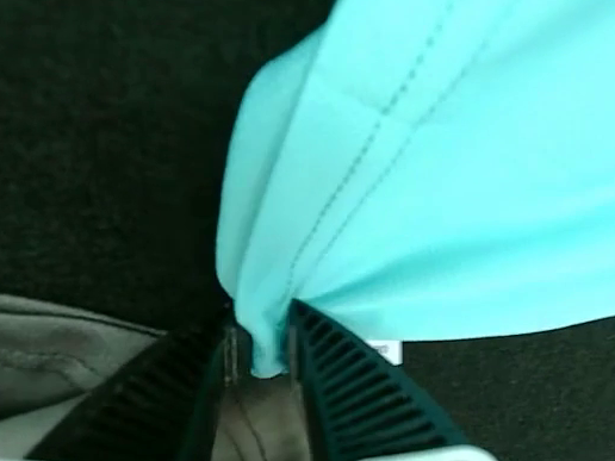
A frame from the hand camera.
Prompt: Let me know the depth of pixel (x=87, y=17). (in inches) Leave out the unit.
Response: 3.0

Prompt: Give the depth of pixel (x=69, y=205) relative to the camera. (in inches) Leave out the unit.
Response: 3.8

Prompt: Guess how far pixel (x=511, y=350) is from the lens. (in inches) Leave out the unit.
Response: 5.5

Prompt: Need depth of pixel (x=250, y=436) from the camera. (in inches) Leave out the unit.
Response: 5.7

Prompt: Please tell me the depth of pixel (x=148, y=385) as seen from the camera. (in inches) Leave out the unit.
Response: 3.7

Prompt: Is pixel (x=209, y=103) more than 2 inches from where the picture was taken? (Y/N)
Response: Y.

